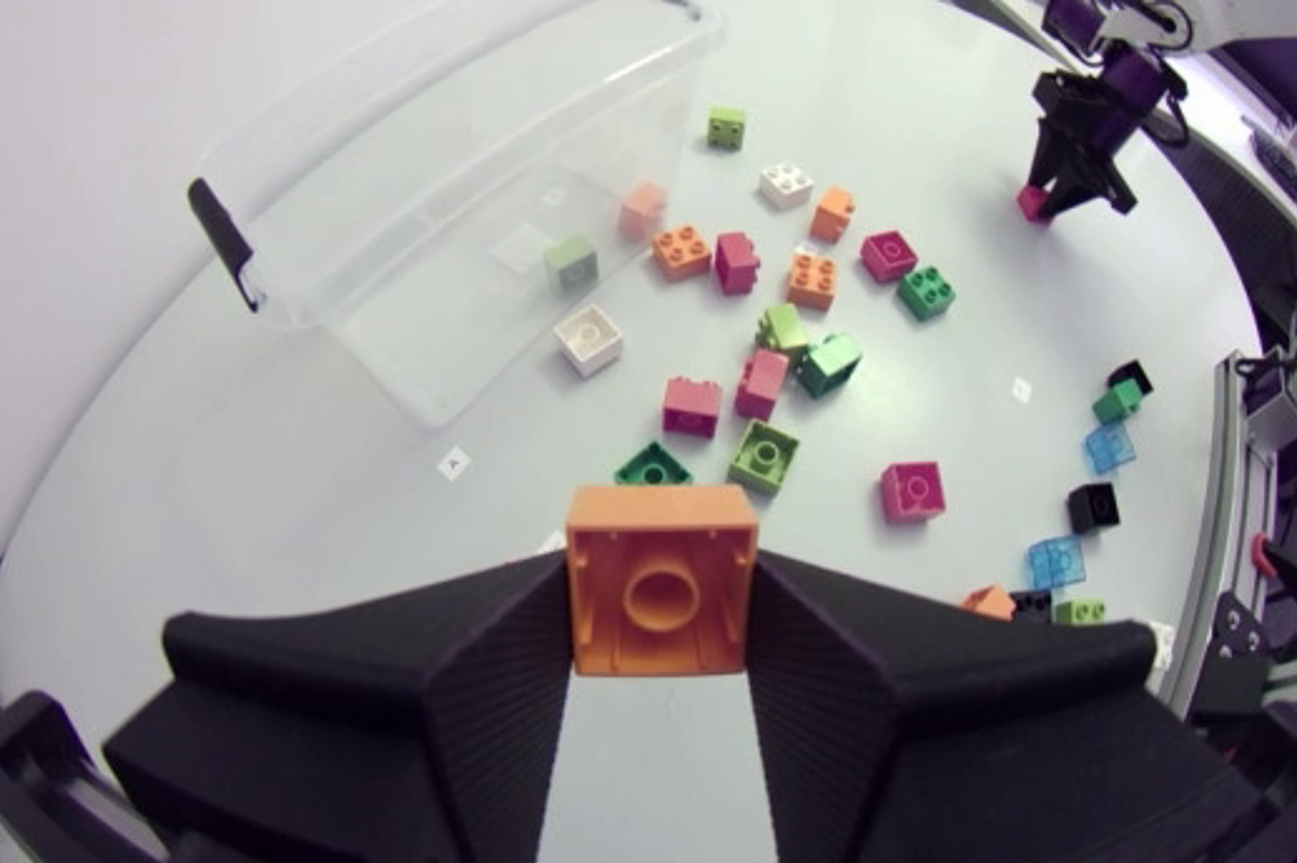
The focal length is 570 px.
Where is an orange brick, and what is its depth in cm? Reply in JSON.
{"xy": [658, 538], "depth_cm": 9.8}
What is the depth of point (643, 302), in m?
0.386
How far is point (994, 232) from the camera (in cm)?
43.1
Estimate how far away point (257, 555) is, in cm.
30.1
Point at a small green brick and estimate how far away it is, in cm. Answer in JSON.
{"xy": [829, 362], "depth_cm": 33.0}
